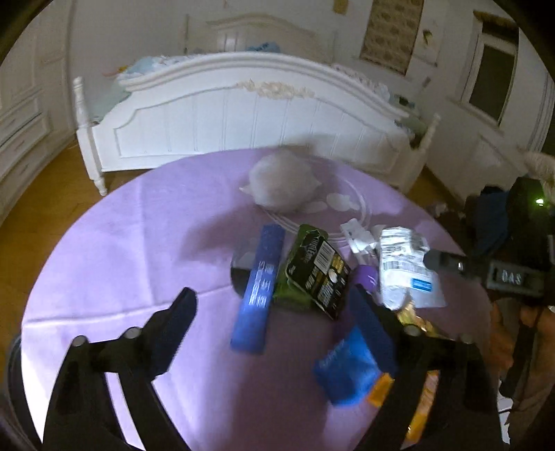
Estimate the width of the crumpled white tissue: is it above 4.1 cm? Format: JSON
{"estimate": true}
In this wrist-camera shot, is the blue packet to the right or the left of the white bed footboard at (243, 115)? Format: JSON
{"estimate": "right"}
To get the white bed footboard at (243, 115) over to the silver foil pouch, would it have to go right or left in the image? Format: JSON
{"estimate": "right"}
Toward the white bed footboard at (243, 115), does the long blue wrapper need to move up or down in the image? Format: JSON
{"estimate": "up"}
